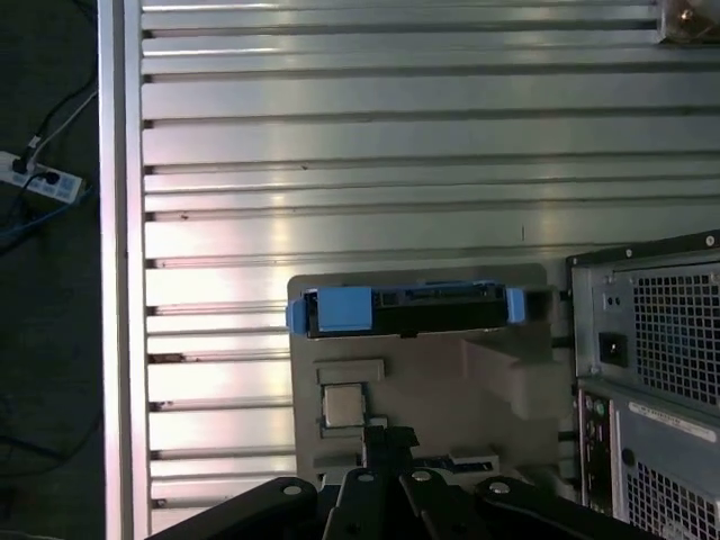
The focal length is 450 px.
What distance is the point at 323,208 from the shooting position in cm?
38.2

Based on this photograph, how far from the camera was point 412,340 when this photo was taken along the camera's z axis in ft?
1.204

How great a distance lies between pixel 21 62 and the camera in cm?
121.7

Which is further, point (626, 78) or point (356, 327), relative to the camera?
point (626, 78)

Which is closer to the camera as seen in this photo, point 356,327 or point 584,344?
point 356,327

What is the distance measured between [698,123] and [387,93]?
275mm

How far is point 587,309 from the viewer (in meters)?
0.368

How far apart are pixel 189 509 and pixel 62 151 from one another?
120.0cm

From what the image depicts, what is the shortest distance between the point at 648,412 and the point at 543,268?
0.449 ft

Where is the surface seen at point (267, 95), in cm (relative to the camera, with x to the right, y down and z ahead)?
(-7.8, -15.6, 38.1)

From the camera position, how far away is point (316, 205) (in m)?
0.379

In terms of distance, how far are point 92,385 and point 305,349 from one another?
107.5 centimetres

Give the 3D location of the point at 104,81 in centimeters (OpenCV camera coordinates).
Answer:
(-21.7, -16.6, 37.6)

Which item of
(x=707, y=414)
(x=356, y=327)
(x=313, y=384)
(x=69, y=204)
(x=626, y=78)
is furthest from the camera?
(x=69, y=204)

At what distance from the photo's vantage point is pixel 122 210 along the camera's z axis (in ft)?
1.235

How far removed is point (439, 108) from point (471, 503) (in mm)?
343

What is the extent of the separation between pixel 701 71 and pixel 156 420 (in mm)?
560

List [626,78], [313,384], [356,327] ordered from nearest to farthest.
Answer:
[356,327]
[313,384]
[626,78]

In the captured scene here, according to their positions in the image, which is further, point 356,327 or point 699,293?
point 699,293

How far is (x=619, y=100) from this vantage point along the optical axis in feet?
1.268

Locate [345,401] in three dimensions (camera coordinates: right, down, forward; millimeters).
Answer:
(-10, 99, 356)

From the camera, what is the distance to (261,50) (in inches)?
15.08

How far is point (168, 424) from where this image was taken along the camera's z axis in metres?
0.369
